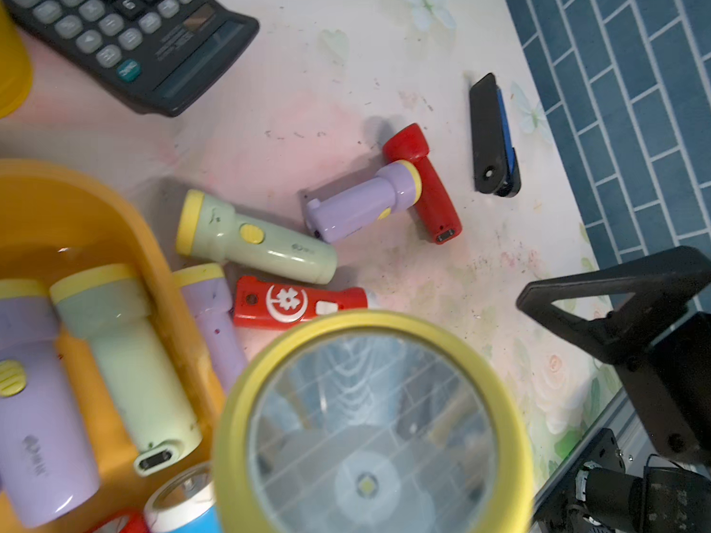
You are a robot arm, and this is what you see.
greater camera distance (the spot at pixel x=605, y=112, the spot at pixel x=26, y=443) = The spot at pixel x=605, y=112
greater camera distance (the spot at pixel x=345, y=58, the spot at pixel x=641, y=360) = The spot at pixel x=345, y=58
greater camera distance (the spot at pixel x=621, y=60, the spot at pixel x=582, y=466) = The spot at pixel x=621, y=60
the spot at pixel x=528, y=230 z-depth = 48cm
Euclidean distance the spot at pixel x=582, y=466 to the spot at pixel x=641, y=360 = 37cm
